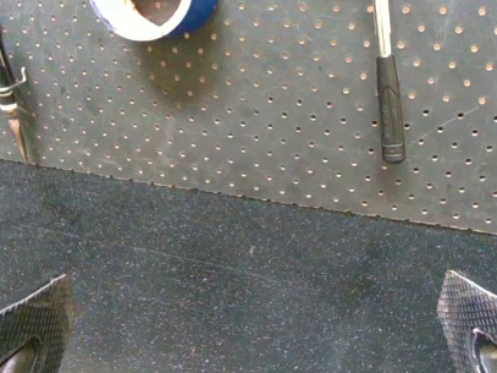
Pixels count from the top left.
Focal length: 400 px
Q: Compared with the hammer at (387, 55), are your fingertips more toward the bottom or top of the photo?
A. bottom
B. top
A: A.
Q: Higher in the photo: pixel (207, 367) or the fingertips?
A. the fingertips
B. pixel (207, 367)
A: A.
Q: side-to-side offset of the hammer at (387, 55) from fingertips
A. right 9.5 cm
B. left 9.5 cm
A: A.
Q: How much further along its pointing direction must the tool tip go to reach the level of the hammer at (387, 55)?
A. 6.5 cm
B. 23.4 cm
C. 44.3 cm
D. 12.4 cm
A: B.
